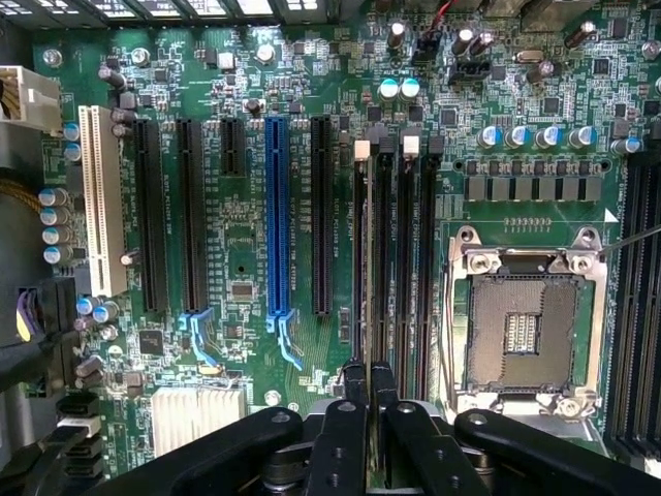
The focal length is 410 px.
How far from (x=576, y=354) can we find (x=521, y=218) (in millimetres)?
72

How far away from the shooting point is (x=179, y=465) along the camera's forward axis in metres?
0.081

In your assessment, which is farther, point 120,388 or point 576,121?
point 120,388

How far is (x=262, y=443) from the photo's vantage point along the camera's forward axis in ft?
0.302

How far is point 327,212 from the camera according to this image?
188 mm

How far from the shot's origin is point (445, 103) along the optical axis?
0.601 feet

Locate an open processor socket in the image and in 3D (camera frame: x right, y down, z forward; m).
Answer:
(522,331), at (0.092, 0.038, 0.193)

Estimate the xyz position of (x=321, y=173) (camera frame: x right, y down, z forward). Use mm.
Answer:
(-4, -36, 185)

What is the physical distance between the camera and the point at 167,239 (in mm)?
195

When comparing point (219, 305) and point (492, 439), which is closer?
point (492, 439)

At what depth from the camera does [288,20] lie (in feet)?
0.588

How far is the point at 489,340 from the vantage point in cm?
19.4

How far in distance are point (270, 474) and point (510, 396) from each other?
0.144 meters

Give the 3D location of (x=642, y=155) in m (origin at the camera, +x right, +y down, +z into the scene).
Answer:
(0.137, -0.042, 0.176)

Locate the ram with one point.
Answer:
[369,258]

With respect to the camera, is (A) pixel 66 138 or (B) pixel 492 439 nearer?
(B) pixel 492 439

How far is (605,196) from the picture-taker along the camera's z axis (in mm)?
185

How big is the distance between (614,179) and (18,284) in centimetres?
27.9

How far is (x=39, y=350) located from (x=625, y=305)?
0.246 m
